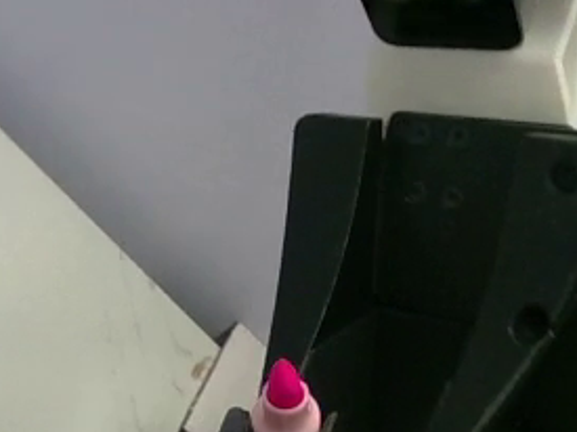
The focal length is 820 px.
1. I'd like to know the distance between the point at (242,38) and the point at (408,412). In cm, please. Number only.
54.6
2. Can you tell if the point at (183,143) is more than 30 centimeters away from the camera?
yes
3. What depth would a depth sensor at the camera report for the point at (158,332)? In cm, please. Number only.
69.8
